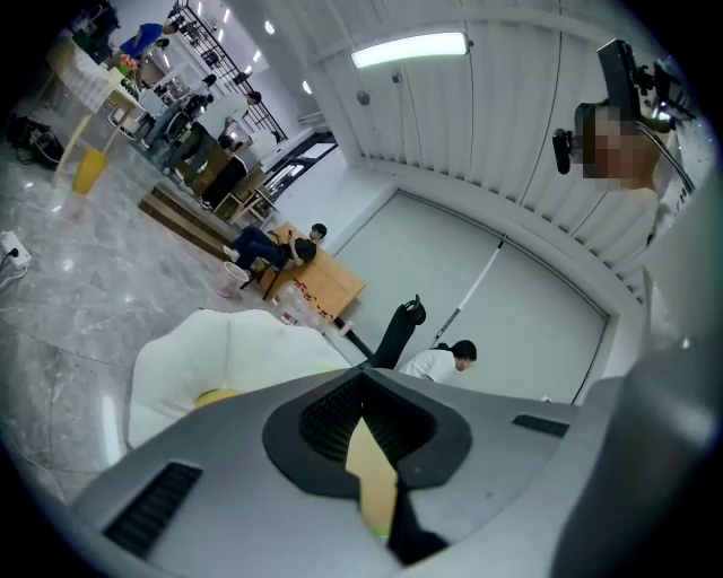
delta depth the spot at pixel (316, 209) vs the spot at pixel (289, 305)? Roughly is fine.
About 1.0 meters
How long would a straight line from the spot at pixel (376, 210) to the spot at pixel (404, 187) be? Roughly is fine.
About 0.6 meters
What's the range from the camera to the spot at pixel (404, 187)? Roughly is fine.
About 2.3 meters
